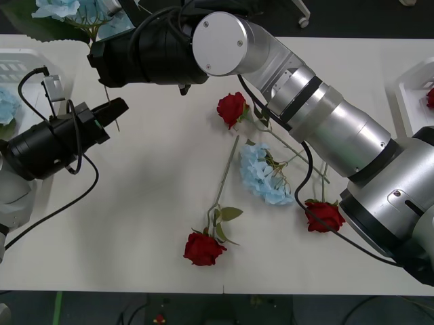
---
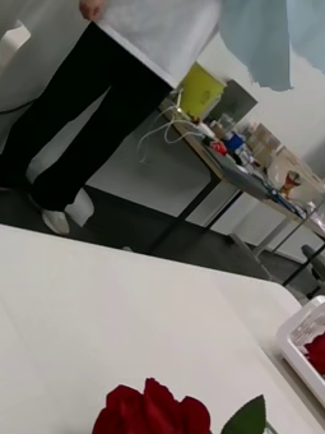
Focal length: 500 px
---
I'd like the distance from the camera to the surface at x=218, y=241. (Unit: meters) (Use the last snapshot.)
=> 3.86m
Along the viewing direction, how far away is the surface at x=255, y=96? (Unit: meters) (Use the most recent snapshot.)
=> 2.97m
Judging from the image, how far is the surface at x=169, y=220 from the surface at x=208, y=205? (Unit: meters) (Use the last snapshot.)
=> 0.38m
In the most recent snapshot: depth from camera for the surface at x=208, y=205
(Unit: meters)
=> 3.62m
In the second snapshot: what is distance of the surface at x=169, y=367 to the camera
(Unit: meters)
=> 0.55m
